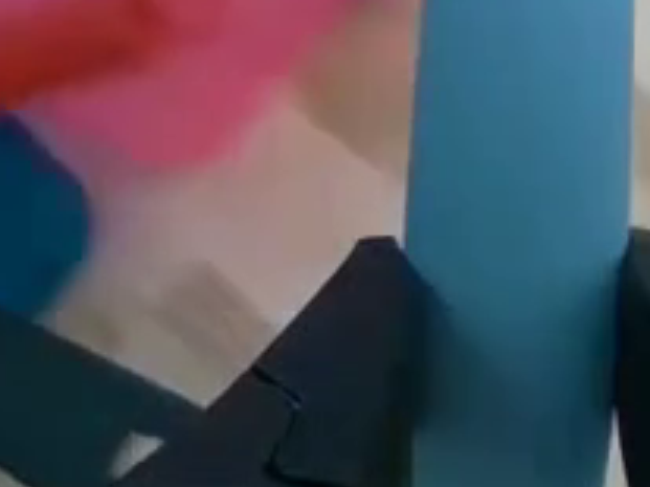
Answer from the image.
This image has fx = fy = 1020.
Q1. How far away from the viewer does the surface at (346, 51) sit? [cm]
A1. Around 26.9 cm.

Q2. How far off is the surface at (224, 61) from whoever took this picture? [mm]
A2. Roughly 279 mm from the viewpoint.

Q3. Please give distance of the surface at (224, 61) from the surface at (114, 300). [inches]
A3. Around 2.7 in, point to point.

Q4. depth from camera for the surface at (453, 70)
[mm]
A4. Depth: 95 mm.

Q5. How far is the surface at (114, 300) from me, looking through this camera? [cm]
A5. It's roughly 26.7 cm from the lens.

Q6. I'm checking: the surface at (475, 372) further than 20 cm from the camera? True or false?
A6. False.

